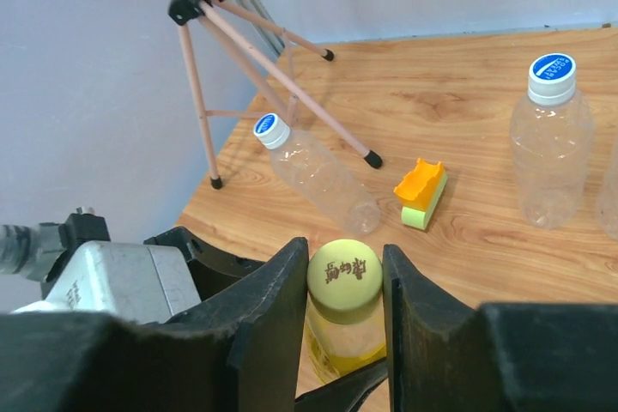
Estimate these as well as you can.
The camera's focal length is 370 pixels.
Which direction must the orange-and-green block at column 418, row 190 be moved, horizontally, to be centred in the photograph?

left

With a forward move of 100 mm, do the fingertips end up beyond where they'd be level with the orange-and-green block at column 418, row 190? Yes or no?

no

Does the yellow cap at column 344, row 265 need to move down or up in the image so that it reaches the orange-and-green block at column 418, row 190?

up

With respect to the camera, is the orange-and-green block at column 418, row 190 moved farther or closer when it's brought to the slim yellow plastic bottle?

closer

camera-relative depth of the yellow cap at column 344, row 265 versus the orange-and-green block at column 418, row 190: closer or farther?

closer

